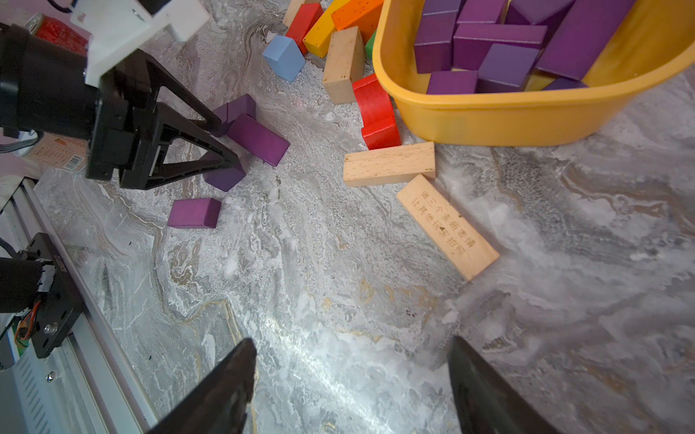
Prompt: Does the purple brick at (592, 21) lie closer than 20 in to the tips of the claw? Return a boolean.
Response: True

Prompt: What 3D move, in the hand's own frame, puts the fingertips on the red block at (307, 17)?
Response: Left by 2.0 in, up by 6.0 in and forward by 11.7 in

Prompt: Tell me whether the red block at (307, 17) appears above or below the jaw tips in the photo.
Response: Above

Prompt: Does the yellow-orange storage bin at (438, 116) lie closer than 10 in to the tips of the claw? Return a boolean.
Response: True

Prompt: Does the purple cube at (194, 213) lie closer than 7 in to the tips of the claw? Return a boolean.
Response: False

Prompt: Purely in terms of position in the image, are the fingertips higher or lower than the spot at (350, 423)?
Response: Higher

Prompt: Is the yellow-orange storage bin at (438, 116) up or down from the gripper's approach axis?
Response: Up

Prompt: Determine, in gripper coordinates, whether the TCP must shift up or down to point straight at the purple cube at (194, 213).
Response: Down

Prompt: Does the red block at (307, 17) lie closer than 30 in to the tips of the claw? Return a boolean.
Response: True

